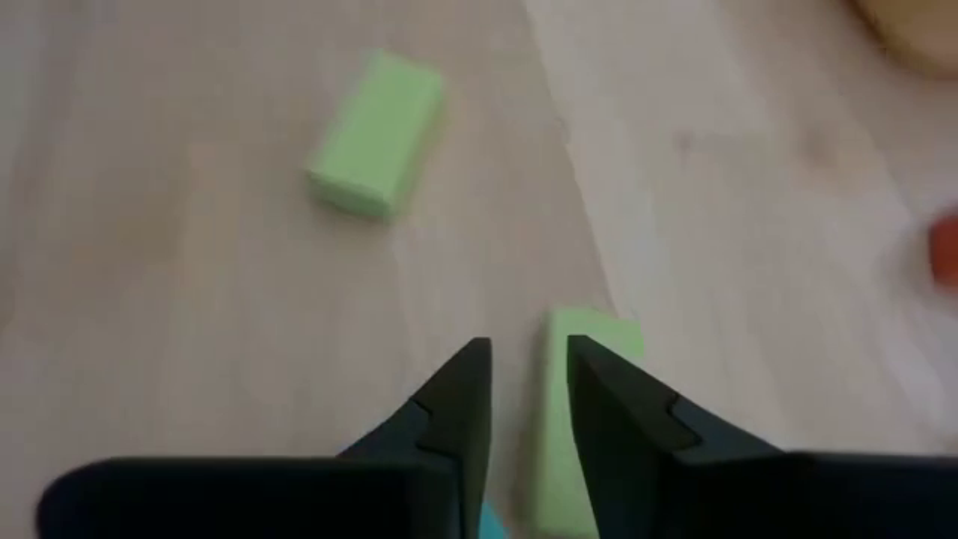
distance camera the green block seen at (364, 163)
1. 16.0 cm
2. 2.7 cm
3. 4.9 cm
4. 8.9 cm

1.

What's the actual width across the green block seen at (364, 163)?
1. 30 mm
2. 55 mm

1.

